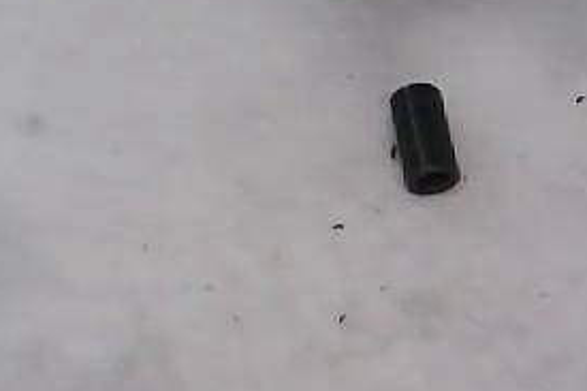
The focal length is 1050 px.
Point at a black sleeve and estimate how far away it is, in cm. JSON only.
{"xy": [425, 142], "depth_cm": 33.8}
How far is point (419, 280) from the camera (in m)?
0.33
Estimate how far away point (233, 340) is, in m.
0.31
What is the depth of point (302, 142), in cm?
34.7
